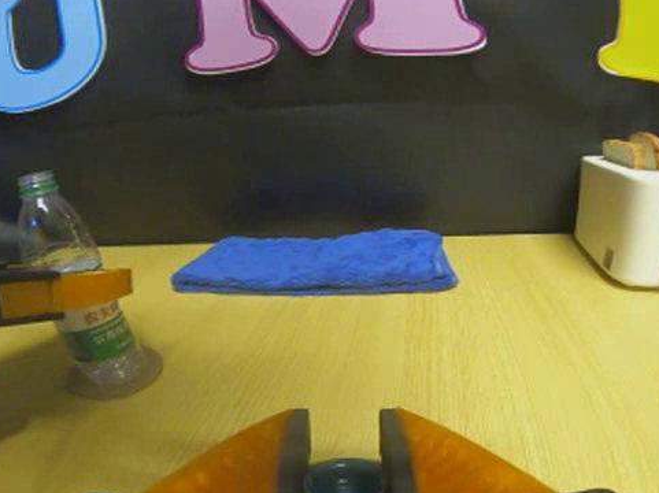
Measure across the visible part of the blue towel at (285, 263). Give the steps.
Physical size ≈ 35.2 cm
Opposite edges: (182, 267), (445, 259)
Size in pixels = √((445 - 182)² + (267 - 259)²) = 263 px
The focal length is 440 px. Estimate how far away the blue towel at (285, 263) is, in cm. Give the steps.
Distance = focal length · physical size / size in pixels = 440 · 35.2 / 263 = 58.9 cm
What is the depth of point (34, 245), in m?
0.27
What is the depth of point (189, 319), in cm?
47.1
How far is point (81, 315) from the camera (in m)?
0.30
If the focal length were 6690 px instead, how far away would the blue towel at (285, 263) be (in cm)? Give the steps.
Distance = focal length · physical size / size in pixels = 6690 · 35.2 / 263 = 895.4 cm
